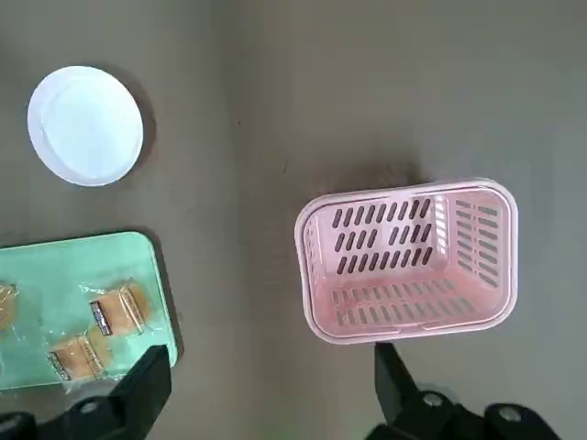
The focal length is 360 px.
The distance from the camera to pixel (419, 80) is 54.4 centimetres.
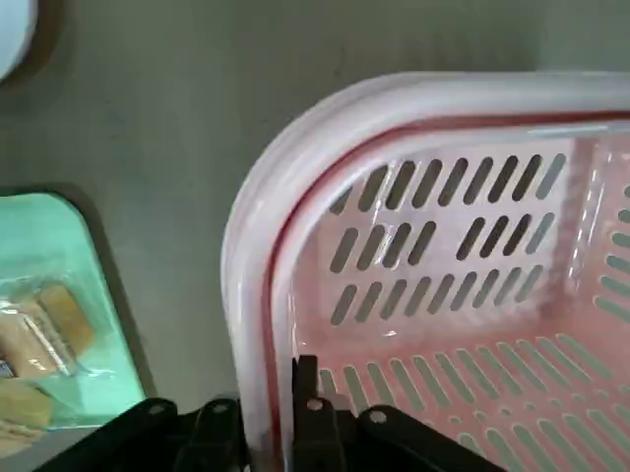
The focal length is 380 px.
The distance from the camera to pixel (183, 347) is 39.5 centimetres.
